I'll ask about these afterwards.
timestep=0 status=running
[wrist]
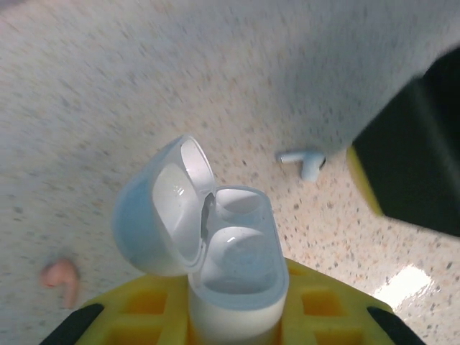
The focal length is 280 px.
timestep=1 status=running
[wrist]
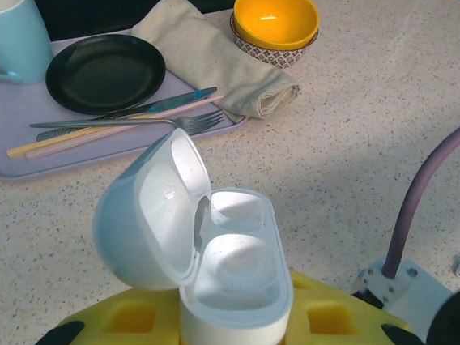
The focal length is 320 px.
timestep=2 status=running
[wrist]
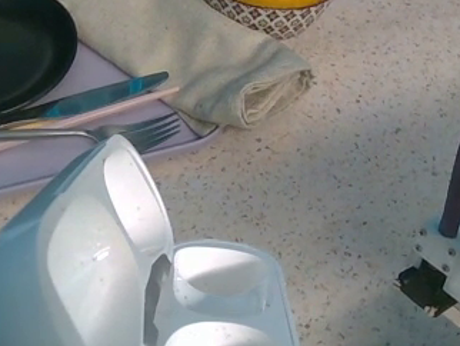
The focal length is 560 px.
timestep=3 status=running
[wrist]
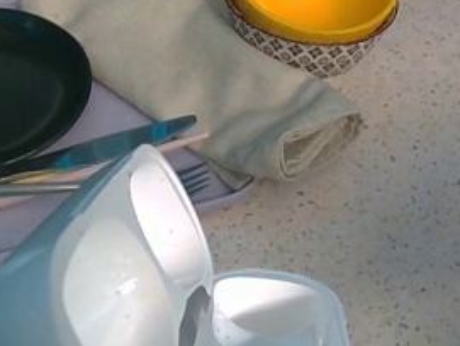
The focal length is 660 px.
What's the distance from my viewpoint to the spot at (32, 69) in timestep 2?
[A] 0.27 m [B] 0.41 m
[B]
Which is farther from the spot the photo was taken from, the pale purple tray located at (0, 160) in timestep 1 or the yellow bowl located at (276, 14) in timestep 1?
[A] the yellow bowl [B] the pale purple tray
[A]
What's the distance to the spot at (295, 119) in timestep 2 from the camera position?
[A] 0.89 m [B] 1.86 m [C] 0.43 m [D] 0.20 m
[C]
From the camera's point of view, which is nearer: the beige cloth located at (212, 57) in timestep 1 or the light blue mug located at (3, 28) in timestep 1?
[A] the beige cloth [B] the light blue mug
[B]
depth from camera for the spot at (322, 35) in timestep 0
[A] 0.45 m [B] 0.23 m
[B]
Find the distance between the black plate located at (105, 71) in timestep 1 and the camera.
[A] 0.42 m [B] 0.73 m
[A]
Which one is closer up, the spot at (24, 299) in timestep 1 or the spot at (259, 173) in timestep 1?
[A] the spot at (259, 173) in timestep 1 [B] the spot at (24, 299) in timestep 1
[B]
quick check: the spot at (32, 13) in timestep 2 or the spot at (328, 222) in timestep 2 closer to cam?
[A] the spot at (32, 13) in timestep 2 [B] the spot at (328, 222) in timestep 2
[B]
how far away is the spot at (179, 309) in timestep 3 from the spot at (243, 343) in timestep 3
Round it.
0.01 m
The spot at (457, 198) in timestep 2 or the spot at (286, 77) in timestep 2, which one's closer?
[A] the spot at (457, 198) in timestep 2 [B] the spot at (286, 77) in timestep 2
[A]
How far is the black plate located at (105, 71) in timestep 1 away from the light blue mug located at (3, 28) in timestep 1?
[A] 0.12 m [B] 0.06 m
[A]
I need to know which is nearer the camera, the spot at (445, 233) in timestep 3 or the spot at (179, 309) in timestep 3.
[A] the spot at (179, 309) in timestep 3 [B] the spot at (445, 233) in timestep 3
[A]
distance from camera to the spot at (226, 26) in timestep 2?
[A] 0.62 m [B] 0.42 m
[B]
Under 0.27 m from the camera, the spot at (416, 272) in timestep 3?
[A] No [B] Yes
[A]
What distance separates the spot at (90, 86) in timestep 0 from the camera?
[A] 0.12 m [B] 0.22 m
[B]
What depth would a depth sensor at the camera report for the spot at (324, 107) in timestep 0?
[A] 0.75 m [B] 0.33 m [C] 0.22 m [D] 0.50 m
[C]
